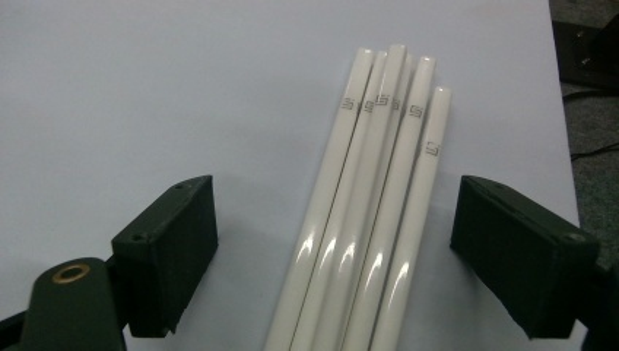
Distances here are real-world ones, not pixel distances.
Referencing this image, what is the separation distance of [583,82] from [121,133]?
128.3 centimetres

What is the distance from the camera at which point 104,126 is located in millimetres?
124

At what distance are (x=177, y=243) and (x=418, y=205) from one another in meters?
0.072

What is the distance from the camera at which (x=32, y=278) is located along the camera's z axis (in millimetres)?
97

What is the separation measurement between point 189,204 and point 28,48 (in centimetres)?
13.8

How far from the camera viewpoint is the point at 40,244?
0.102 meters

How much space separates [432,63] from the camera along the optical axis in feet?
0.426

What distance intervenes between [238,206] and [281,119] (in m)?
0.039

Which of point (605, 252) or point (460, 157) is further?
point (605, 252)

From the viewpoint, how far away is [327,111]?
0.127 metres

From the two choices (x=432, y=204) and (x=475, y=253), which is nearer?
(x=475, y=253)

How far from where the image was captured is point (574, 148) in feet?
2.922

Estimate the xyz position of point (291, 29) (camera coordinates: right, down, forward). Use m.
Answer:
(-0.008, -0.069, 0.149)

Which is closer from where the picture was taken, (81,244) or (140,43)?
(81,244)

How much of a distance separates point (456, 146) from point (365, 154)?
0.131 ft

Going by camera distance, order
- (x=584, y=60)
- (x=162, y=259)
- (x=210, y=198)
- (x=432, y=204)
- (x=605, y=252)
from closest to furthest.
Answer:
(x=162, y=259), (x=210, y=198), (x=432, y=204), (x=605, y=252), (x=584, y=60)

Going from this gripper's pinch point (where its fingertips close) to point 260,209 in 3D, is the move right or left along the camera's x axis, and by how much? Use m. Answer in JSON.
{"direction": "left", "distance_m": 0.025}

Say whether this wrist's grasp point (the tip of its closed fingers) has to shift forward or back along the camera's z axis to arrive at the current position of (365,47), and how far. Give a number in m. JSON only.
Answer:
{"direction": "forward", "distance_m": 0.032}

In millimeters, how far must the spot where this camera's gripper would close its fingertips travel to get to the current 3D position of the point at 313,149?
19

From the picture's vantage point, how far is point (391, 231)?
9.8cm

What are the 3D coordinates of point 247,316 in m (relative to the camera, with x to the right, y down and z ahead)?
(-0.018, 0.041, 0.092)

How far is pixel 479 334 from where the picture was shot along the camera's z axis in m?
0.090

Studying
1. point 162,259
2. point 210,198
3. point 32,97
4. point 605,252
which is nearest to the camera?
point 162,259

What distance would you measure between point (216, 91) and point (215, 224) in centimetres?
6.0

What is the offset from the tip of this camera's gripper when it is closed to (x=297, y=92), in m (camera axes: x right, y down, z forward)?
(-0.013, -0.041, 0.019)

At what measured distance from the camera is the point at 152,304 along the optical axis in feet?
0.205

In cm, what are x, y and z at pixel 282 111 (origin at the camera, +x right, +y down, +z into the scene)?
(-1.0, -2.5, 12.7)
